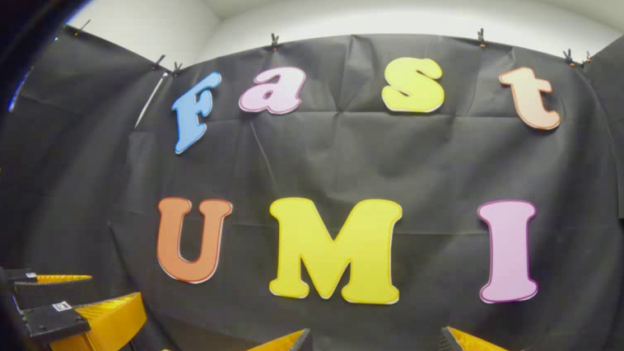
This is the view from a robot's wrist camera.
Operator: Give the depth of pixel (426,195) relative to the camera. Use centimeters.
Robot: about 61.9 cm
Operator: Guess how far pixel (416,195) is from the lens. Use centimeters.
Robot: about 62.6 cm
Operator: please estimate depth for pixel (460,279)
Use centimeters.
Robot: about 50.7 cm
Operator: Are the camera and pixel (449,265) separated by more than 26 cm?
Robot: yes
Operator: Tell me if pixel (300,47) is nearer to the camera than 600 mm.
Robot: no
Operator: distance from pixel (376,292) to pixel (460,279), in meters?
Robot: about 0.214 m
